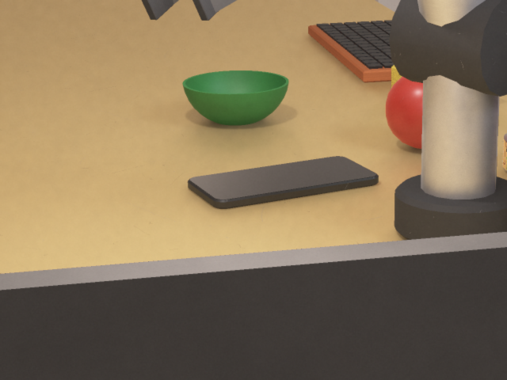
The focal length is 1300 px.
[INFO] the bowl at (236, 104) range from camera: 1.302 metres.
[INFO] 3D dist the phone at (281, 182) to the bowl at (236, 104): 0.202 metres.
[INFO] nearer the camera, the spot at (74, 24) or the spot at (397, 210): The spot at (397, 210).
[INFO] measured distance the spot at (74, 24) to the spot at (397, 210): 1.009 metres.
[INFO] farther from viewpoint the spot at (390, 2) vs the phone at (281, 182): The spot at (390, 2).
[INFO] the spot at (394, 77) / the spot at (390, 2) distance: 2.635 metres.
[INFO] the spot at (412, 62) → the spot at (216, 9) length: 0.265 metres.
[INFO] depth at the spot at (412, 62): 0.968 metres.
